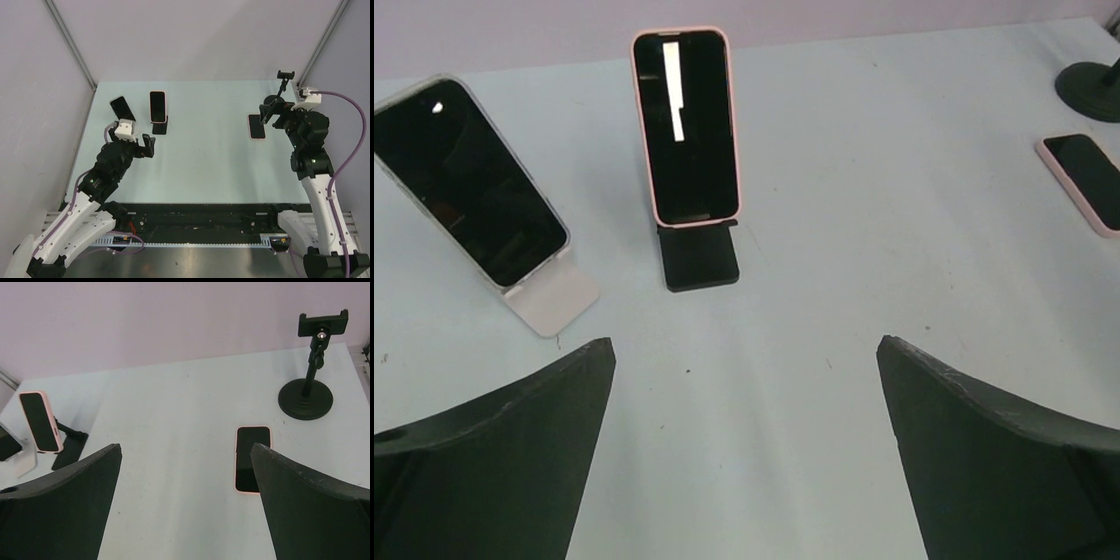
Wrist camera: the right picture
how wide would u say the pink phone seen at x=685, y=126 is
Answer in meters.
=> 0.073
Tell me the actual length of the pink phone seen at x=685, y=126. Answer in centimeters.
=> 14.9
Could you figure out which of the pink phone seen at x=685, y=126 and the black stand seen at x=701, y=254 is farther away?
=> black stand
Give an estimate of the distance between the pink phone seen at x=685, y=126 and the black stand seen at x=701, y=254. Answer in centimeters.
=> 12.8
